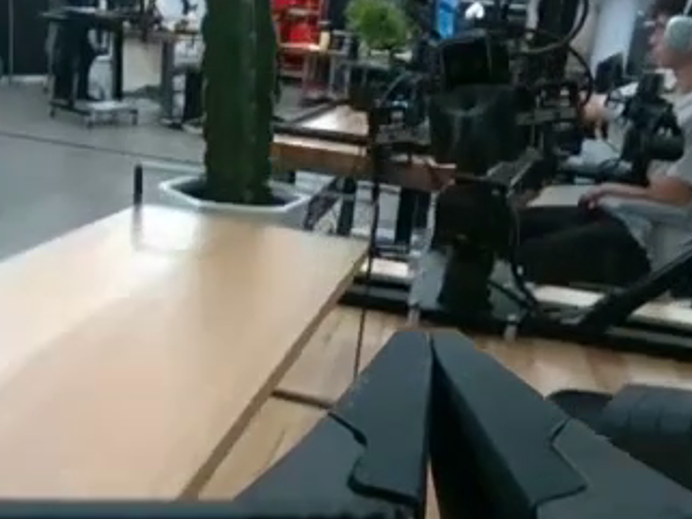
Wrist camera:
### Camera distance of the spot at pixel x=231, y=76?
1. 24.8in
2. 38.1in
1. 24.8in

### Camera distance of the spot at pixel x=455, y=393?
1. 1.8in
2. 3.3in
2. 3.3in

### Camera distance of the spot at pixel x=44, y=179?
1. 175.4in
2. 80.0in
1. 175.4in

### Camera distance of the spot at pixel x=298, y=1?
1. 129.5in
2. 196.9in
2. 196.9in

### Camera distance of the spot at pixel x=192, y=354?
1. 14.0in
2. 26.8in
1. 14.0in

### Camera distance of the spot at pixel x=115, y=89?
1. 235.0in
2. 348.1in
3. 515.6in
1. 235.0in

